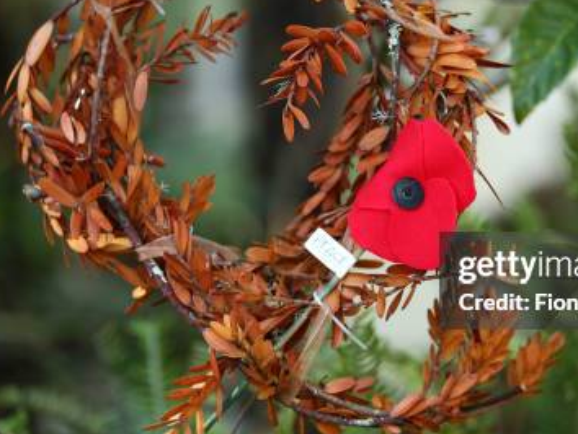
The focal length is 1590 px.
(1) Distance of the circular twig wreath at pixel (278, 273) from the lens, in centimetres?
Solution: Approx. 96.8 cm
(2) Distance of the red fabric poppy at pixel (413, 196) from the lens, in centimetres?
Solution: Approx. 90.8 cm
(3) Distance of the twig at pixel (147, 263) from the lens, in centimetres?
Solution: Approx. 93.6 cm
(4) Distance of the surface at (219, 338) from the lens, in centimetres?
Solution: Approx. 90.3 cm
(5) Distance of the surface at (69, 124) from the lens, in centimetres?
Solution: Approx. 94.0 cm
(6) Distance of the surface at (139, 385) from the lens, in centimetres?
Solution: Approx. 130.8 cm
